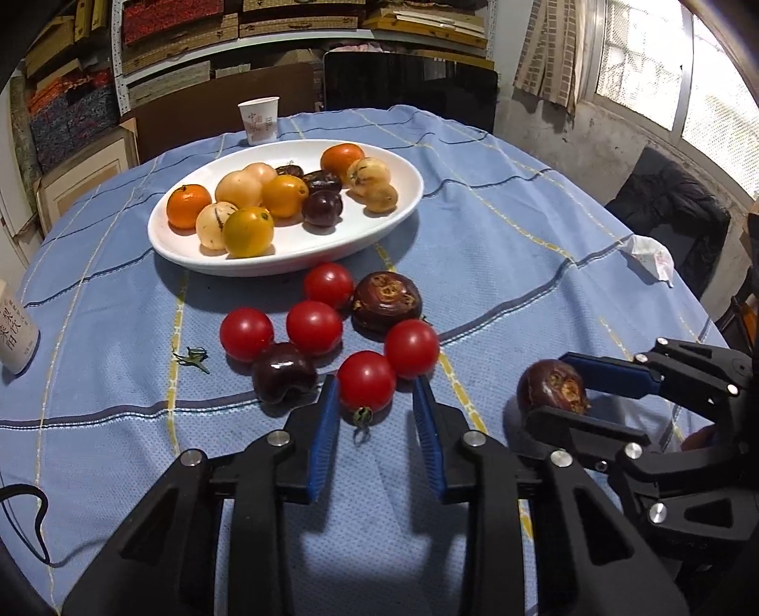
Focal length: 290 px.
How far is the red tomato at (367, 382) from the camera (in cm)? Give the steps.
Physical size ≈ 2.8 cm
Opposite edges: (362, 351), (373, 413)
Apparent size = √((373 - 362)² + (413 - 351)²) = 63 px
Depth = focal length × physical size / apparent size = 290 × 2.8 / 63 = 12.9 cm
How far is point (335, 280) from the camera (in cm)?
16.7
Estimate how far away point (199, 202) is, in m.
0.210
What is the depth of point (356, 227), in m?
0.230
